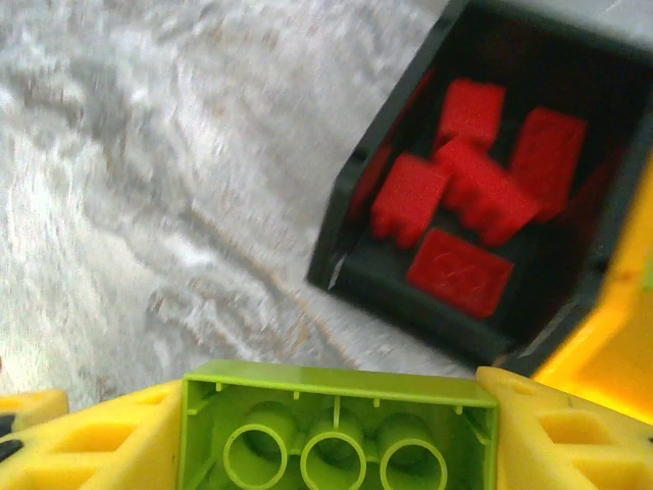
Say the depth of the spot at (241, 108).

29.3 cm

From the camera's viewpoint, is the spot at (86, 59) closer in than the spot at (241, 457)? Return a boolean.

false

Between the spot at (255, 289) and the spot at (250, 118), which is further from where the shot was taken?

the spot at (250, 118)

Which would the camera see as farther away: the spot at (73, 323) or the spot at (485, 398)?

the spot at (73, 323)

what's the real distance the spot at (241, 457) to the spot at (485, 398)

5.2 cm

